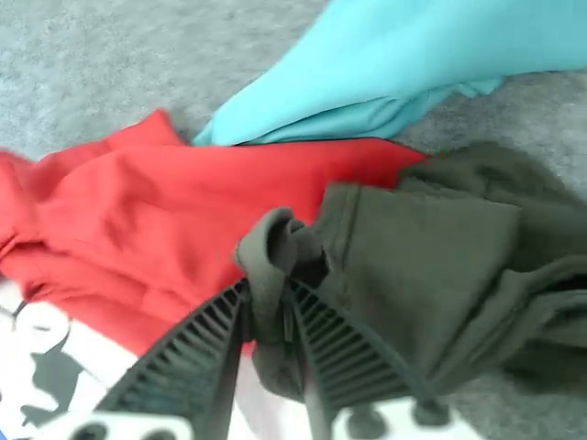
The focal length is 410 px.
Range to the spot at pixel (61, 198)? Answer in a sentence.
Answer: I'd say 20.0 cm.
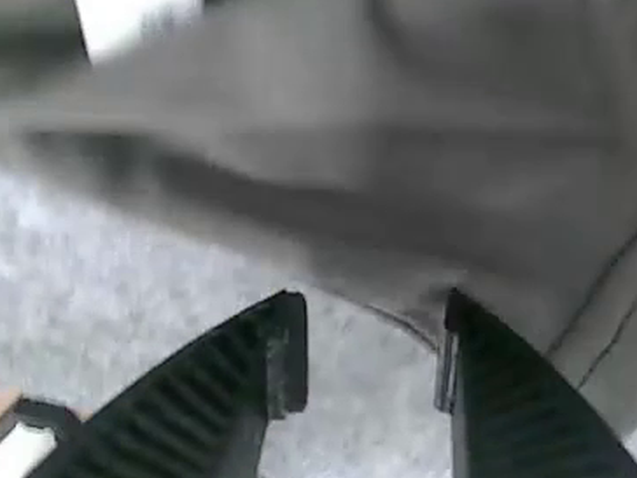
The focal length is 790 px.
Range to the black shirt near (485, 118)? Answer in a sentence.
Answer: I'd say 13.8 cm.
